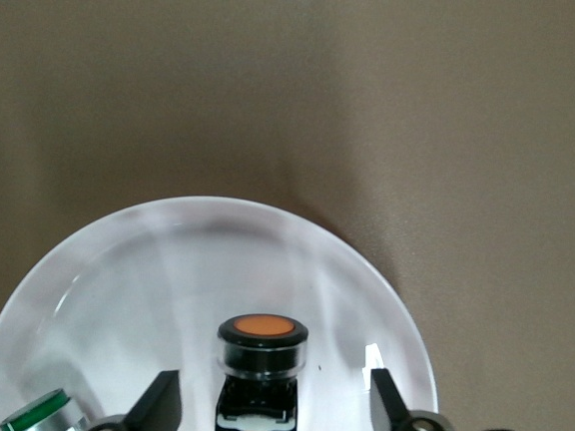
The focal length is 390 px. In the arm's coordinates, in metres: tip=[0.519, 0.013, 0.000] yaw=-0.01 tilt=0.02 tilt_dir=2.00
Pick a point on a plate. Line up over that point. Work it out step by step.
Plate: pixel (128, 301)
Where the gripper would land: (274, 381)
Offset right in the picture ~ -0.061 m
Offset up in the picture ~ 0.034 m
Picture right, in the arm's axes = (cos(yaw), sin(yaw)) = (cos(-0.01), sin(-0.01)) = (1.000, -0.010)
Picture up, in the arm's axes = (-sin(yaw), cos(yaw)) = (0.010, 1.000)
Move = offset right * picture right + offset up * picture up = -0.061 * (1.000, -0.010) + 0.034 * (0.010, 1.000) = (-0.061, 0.035) m
Target = tip + move = (0.519, 0.013) + (-0.061, 0.035) = (0.458, 0.048) m
Distance to move = sqrt((-0.061)**2 + 0.035**2) = 0.070 m
Already lined up (within 0.02 m)? 0.070 >= 0.02, so no
